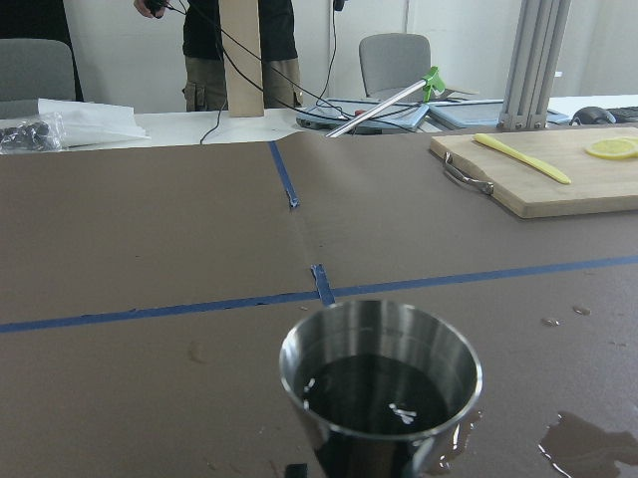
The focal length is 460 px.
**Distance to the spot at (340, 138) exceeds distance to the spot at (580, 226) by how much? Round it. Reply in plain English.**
With the spot at (580, 226) set to zero depth, the spot at (340, 138) sits at 0.26 meters.

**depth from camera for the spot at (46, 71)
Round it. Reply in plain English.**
The spot at (46, 71) appears at a camera distance of 1.94 meters.

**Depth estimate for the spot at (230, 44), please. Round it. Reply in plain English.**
Measured from the camera, the spot at (230, 44) is 1.15 meters away.

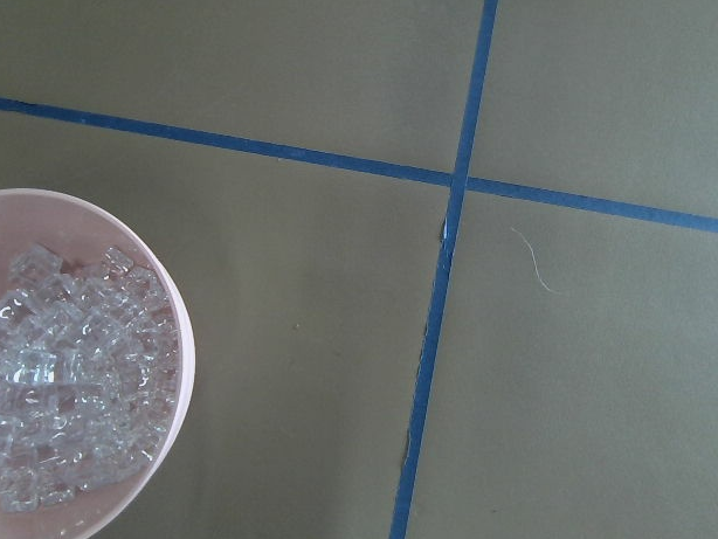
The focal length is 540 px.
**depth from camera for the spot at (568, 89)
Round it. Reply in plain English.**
The spot at (568, 89) appears at a camera distance of 0.40 meters.

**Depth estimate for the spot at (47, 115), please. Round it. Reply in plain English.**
Measured from the camera, the spot at (47, 115) is 0.42 meters away.

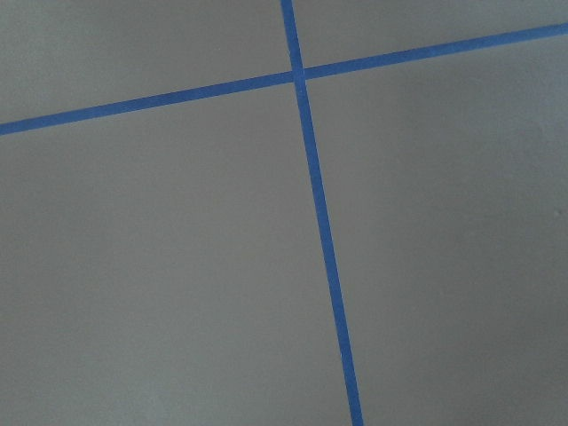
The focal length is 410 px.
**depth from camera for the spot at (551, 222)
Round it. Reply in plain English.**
The spot at (551, 222) appears at a camera distance of 0.37 meters.

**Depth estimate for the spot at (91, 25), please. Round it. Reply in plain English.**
Measured from the camera, the spot at (91, 25) is 0.37 meters away.

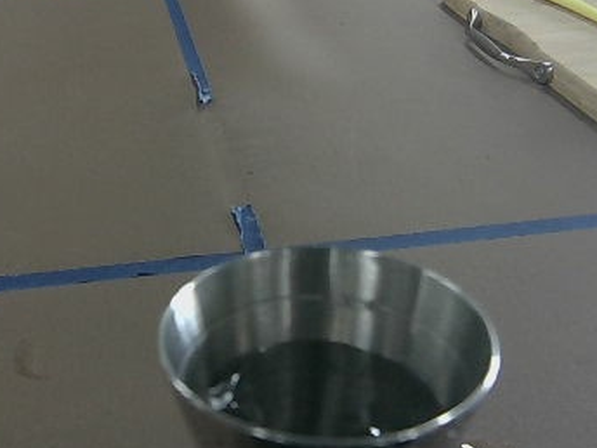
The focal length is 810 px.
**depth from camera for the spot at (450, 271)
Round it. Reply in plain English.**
The spot at (450, 271) appears at a camera distance of 0.34 meters.

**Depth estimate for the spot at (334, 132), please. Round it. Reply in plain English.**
Measured from the camera, the spot at (334, 132) is 0.44 meters away.

